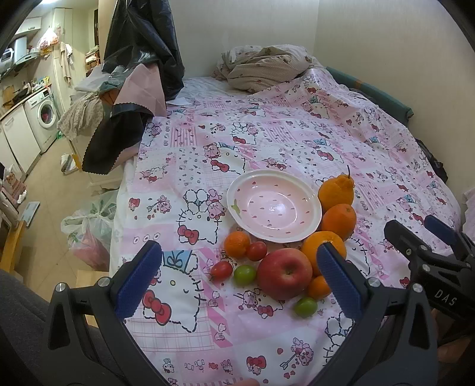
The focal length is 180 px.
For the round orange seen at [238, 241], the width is 1.5 inches.
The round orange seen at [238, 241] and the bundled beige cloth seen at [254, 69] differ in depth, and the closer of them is the round orange.
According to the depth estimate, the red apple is 8.9 inches from the camera.
